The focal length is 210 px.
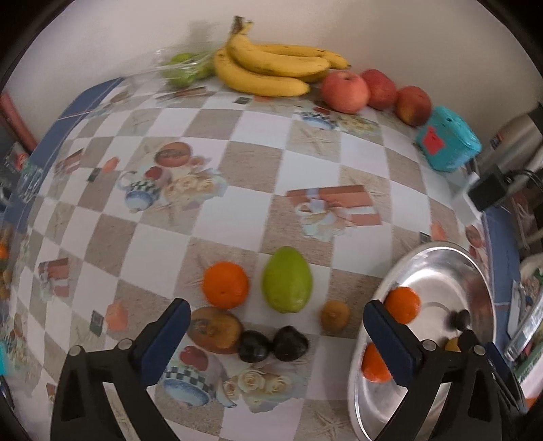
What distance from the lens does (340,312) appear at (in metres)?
0.151

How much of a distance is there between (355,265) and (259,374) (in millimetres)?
132

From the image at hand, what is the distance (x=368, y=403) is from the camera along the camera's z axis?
0.138 m

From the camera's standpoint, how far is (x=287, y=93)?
0.250m

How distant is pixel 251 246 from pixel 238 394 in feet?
0.443

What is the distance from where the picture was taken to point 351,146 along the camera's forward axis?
0.779ft

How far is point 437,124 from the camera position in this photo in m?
0.203

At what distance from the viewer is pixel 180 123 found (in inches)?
9.25

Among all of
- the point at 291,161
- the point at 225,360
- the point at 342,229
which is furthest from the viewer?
the point at 291,161

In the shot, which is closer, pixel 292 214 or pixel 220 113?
pixel 292 214

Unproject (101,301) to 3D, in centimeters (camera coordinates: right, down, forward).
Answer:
(-18.1, 6.5, 15.4)

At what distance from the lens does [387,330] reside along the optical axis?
80mm

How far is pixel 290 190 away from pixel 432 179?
0.227m

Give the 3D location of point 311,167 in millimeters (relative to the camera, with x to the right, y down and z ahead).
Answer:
(41, -79, 220)

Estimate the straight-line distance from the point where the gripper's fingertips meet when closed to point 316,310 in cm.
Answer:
6.2

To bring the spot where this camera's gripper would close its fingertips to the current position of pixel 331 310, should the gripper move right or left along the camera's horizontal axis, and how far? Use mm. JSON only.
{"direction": "right", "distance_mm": 44}

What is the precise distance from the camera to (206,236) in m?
0.188

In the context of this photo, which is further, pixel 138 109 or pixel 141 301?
pixel 138 109

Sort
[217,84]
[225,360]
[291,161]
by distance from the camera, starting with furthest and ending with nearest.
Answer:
1. [217,84]
2. [291,161]
3. [225,360]

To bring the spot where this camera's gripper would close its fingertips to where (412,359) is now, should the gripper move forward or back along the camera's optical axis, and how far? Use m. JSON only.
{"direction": "back", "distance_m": 0.073}

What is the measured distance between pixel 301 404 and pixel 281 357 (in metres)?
0.058

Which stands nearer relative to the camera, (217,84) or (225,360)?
(225,360)

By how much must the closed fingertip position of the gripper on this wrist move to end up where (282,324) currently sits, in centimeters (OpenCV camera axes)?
(0.6, 3.7, 3.6)

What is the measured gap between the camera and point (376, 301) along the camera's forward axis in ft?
0.331

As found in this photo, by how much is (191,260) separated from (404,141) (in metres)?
0.340

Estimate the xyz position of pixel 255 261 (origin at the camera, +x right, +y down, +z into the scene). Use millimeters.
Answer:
(-17, 20, 183)

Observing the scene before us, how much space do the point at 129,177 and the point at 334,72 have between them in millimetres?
319
